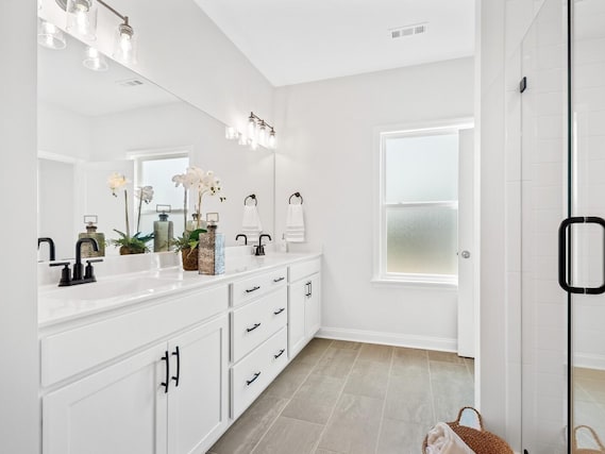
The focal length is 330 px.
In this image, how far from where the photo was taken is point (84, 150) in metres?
1.59

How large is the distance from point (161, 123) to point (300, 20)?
1347mm

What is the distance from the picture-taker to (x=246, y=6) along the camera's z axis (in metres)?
2.34

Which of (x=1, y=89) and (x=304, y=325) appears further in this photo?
(x=304, y=325)

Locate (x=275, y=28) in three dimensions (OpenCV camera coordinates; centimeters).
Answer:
(-21, -158, 258)

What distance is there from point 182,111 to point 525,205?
206cm

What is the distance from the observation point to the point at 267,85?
346 centimetres

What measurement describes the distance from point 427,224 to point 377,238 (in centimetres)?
50

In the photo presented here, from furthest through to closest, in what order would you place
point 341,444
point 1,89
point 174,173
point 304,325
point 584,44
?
point 304,325
point 174,173
point 341,444
point 584,44
point 1,89

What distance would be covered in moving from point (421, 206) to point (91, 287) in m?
2.77

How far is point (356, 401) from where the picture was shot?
214cm

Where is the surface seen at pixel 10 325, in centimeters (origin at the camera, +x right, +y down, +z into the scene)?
(-68, 23, 76)

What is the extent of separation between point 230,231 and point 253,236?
0.42 metres

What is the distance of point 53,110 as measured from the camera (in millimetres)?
1432

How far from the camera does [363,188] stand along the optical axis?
3.28m

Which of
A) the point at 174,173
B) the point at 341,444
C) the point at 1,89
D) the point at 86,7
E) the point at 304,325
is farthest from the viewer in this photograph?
the point at 304,325

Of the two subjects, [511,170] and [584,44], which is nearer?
[584,44]

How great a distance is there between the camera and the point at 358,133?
10.8 feet

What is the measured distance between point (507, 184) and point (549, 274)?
0.48m

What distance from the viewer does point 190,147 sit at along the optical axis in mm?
2233

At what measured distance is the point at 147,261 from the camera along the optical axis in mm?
1925

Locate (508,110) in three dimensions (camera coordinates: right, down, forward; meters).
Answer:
(0.99, -0.56, 1.56)

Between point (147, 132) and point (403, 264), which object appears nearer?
point (147, 132)
